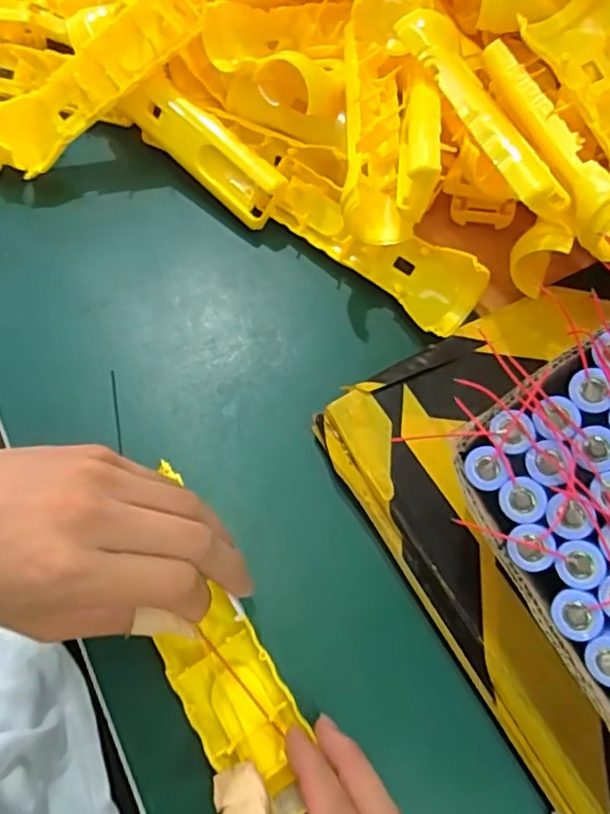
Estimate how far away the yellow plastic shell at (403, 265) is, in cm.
40.8
